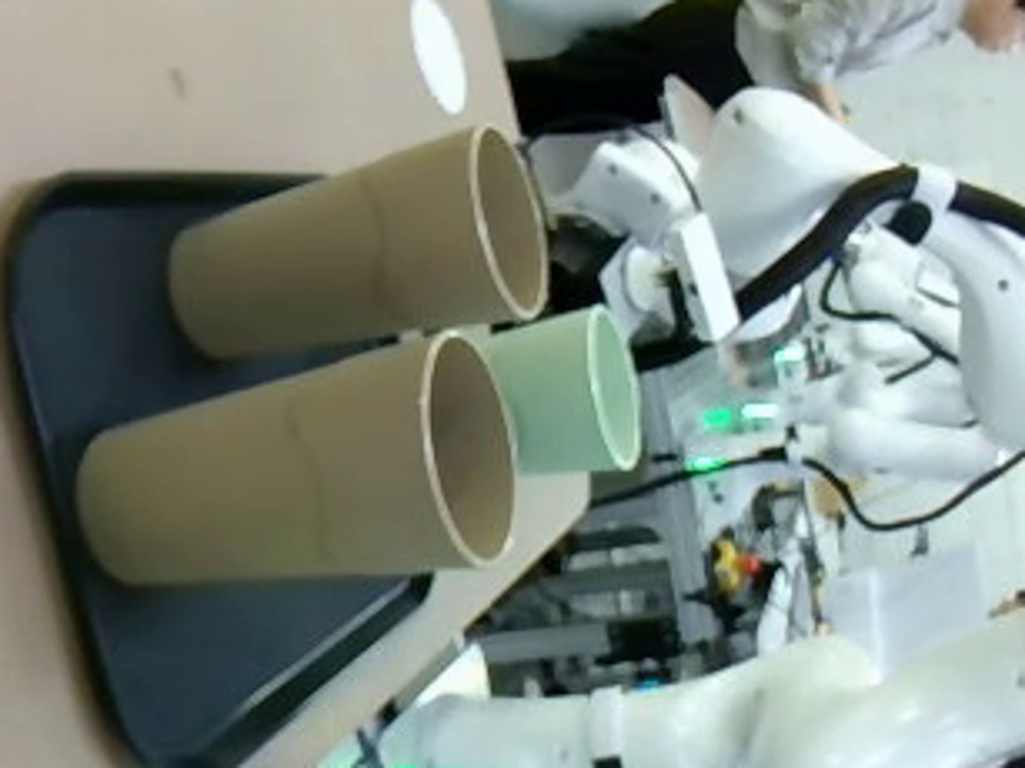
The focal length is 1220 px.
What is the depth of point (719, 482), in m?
2.282
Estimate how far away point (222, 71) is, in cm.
61.8
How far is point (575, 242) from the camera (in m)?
0.761
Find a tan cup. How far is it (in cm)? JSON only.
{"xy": [422, 238], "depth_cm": 48.2}
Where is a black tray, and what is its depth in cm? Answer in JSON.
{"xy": [198, 666], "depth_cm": 53.3}
